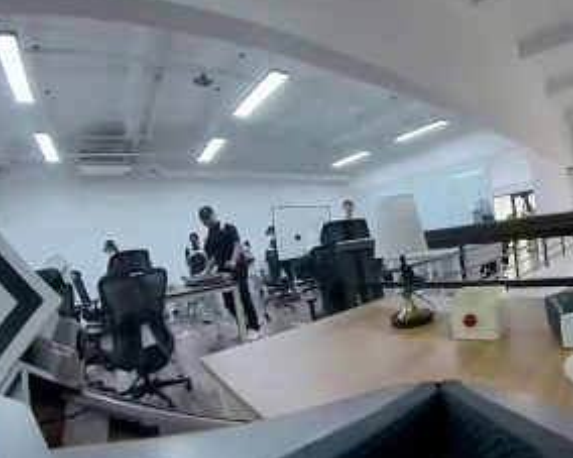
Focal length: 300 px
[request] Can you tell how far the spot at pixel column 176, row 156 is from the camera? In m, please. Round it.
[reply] 6.27 metres
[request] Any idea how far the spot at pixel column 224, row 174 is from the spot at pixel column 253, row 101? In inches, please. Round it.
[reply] 106 inches
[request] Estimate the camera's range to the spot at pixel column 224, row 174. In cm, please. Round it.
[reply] 651 centimetres
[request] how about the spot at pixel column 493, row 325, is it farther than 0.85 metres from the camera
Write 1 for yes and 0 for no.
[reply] 0
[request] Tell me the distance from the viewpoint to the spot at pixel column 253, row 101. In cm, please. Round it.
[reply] 399 centimetres
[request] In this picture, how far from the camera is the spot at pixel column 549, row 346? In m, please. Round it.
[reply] 0.41 metres
